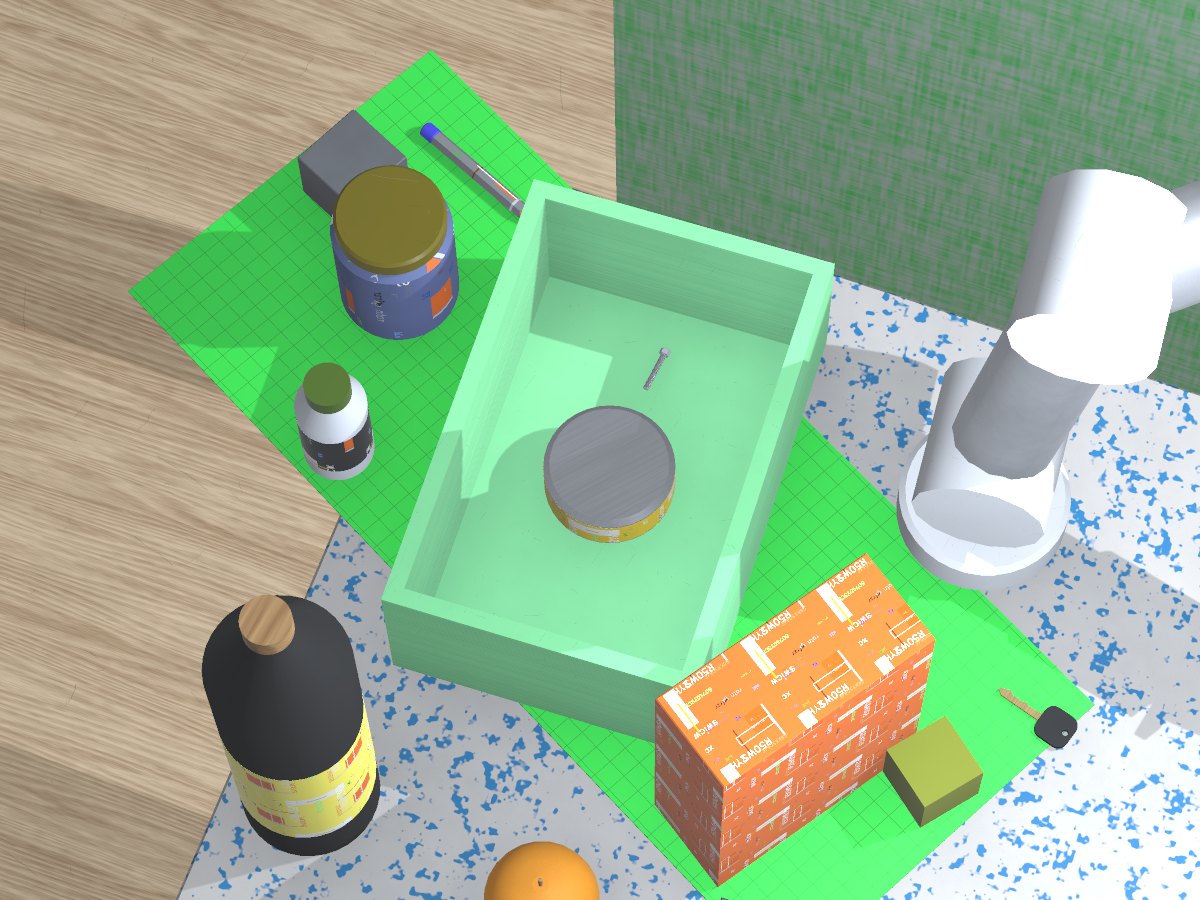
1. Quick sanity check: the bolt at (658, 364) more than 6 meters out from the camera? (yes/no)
No.
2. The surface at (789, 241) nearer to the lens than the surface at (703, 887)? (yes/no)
No.
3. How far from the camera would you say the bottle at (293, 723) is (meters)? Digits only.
2.19
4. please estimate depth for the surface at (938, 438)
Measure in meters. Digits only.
2.38
